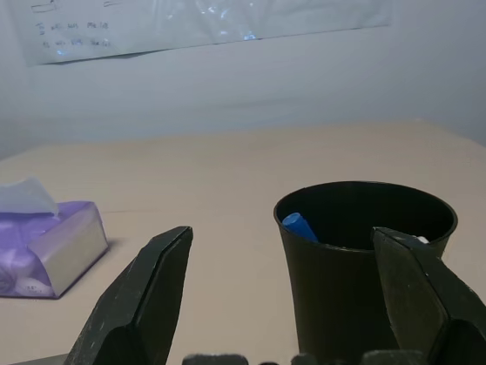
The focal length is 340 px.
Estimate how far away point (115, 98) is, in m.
1.403
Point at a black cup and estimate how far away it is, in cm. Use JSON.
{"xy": [342, 322], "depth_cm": 15.4}
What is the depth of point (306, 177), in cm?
58.9
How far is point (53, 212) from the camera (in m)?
0.325
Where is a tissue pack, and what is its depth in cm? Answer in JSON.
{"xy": [25, 254], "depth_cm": 29.7}
